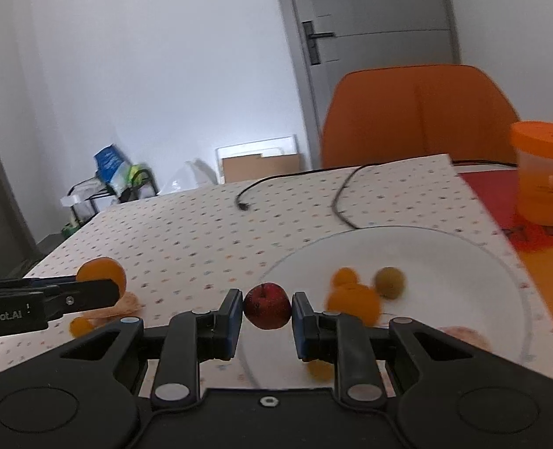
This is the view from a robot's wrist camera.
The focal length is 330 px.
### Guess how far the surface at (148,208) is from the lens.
about 586 mm

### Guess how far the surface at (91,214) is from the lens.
about 2160 mm

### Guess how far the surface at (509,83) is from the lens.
about 932 mm

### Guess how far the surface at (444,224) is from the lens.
about 343 mm

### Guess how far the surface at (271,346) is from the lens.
about 218 mm

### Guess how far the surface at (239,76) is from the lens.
about 1616 mm

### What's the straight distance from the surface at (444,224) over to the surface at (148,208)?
about 498 mm

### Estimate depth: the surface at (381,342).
about 86 mm

